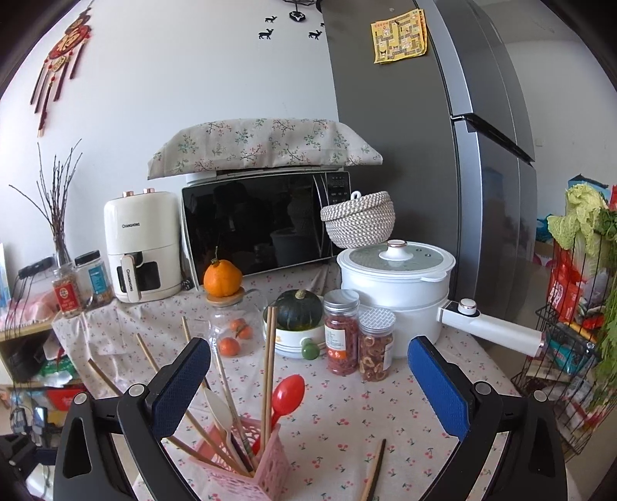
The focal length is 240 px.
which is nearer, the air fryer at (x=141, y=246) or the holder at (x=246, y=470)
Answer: The holder.
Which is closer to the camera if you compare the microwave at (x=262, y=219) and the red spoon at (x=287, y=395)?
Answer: The red spoon.
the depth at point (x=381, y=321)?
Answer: 34.2 centimetres.
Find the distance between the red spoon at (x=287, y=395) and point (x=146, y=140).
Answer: 90.4 centimetres.
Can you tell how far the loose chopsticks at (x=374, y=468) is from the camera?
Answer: 21.1 centimetres.
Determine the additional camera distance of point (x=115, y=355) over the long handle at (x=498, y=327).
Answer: 18.3 centimetres.
